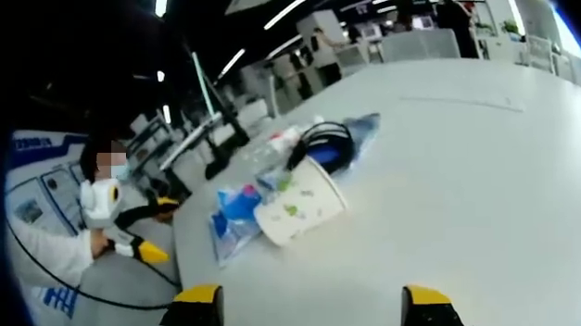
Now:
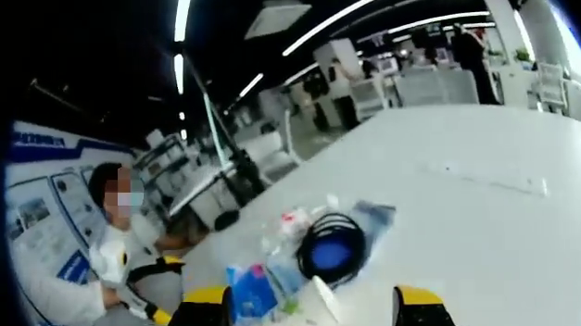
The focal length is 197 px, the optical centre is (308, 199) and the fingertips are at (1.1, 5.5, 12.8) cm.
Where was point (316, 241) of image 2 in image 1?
[307, 150]
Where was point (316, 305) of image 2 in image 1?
[311, 173]
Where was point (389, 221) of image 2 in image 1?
[375, 126]
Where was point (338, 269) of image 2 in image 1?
[331, 162]
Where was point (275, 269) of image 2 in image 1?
[267, 179]
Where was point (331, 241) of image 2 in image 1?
[321, 148]
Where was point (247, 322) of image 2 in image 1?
[240, 230]
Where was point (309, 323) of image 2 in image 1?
[304, 194]
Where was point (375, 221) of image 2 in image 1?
[362, 129]
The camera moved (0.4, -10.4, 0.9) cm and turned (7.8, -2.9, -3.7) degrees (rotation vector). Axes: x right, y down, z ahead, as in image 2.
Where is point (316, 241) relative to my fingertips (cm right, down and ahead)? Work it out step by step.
Same point in image 1: (307, 150)
Lens distortion: small
With the camera's turn undone = (307, 150) rotated by (-7.8, 2.9, 3.7) degrees = (319, 178)
Parallax in y = 178 - 241 = -63 px
Pixels from centre = 178 - 199 = -21 px
Depth = (focal length * move down - pixels from centre * move ahead) / parallax = (197 * (-10.4) - (-21) * 0.9) / (-63) = (-2048.8 - (-18.9)) / (-63) = -2029.9 / (-63) = 32.2 cm
Right of the camera: about 1.4 cm
Down from the camera: about 7.1 cm
From the fingertips = (right, down, depth) - fingertips = (1.4, 7.1, 32.2) - (1.1, 5.5, 12.8) = (0.3, 1.6, 19.4) cm
If I closed now, would that point be between the fingertips? no
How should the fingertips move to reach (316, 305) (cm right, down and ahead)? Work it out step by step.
Same point in image 1: (311, 173)
Lens distortion: too large to triangulate
Depth: about 17.0 cm
Right of the camera: about 0.8 cm
Down from the camera: about 10.2 cm
From the fingertips = (right, down, depth) - fingertips = (0.8, 10.2, 17.0) - (1.1, 5.5, 12.8) = (-0.3, 4.7, 4.2) cm
If I closed now, would that point be between the fingertips? no
